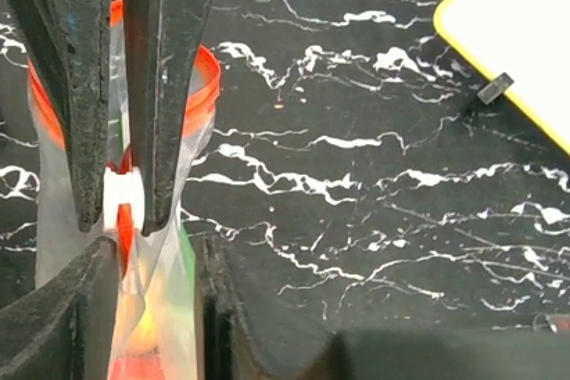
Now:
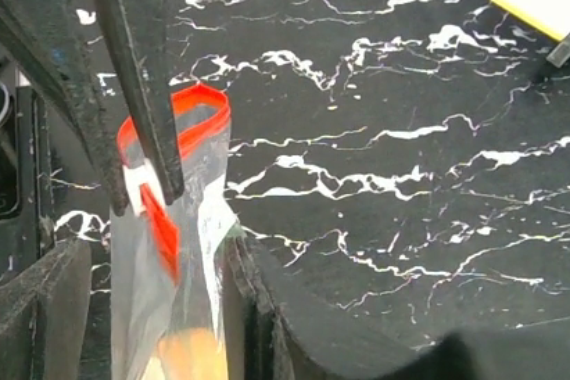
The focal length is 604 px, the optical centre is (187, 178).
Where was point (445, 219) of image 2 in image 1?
[367, 227]
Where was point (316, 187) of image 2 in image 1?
[253, 180]
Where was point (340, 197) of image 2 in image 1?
[273, 192]
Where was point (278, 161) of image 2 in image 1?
[220, 149]
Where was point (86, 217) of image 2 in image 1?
[24, 174]
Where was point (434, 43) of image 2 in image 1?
[380, 62]
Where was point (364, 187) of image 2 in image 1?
[296, 187]
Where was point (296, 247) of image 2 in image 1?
[225, 233]
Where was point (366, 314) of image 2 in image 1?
[282, 305]
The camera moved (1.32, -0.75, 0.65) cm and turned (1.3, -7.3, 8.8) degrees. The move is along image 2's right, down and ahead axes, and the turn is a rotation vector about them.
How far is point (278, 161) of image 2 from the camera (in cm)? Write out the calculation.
Match in image 1: (220, 149)
Lens distortion: small
Corrected for the turn = (220, 149) rotated by (-1.3, 7.3, -8.8) degrees = (294, 152)
Parallax in x = 294 - 278 = 16 px
Pixels from centre = 294 - 187 = 107 px
Depth = (focal length · move right - pixels from centre · move ahead) / parallax = (604 · 1.32 - 107 · 0.65) / 16 = (797.28 - 69.55) / 16 = 727.73 / 16 = 45.5 cm
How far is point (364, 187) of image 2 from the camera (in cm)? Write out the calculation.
Match in image 1: (296, 187)
Lens distortion: small
Corrected for the turn = (296, 187) rotated by (-1.3, 7.3, -8.8) degrees = (379, 178)
Parallax in x = 379 - 364 = 15 px
Pixels from centre = 379 - 187 = 192 px
Depth = (focal length · move right - pixels from centre · move ahead) / parallax = (604 · 1.32 - 192 · 0.65) / 15 = (797.28 - 124.8) / 15 = 672.48 / 15 = 44.8 cm
